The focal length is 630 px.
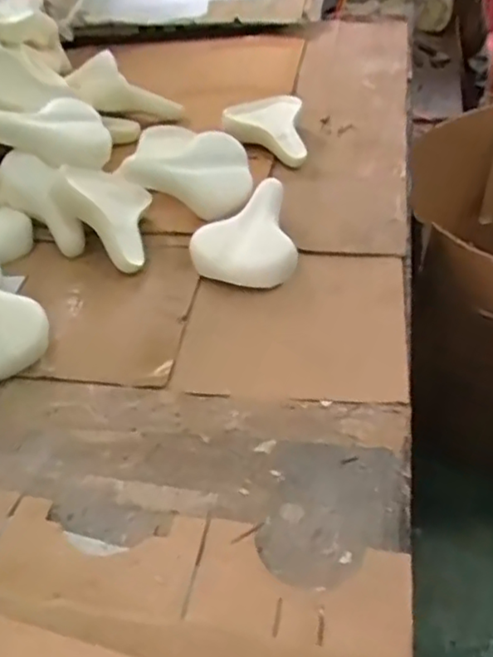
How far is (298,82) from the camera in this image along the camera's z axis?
1.91 metres

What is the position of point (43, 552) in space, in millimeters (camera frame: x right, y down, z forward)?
(-241, 267, 738)

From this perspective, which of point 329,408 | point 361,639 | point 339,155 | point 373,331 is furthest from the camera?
point 339,155

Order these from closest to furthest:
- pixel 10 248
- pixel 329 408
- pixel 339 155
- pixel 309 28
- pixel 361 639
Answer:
pixel 361 639 → pixel 329 408 → pixel 10 248 → pixel 339 155 → pixel 309 28

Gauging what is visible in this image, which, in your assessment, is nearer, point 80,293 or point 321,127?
point 80,293

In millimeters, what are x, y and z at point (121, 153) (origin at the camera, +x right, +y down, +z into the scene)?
(-303, -424, 1529)

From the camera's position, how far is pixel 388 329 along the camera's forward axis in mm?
1072

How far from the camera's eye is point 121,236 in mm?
1188

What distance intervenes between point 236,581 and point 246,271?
59.5 centimetres

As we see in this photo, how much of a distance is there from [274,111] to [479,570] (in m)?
1.22

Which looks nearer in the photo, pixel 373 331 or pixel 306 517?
pixel 306 517

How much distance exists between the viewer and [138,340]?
1073 mm

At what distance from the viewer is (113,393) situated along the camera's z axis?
980 millimetres

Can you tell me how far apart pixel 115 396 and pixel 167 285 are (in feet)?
0.89

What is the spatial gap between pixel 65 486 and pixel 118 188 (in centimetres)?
69.1

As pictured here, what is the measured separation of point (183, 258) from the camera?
122.1cm

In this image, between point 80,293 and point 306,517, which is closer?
point 306,517

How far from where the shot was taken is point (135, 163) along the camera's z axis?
51.54 inches

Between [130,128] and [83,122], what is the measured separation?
0.22 m

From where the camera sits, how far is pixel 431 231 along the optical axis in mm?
1308

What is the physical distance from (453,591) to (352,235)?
895 mm

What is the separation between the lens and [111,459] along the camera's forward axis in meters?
0.86

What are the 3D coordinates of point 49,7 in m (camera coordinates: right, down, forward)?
(-0.693, -1.131, 2.217)
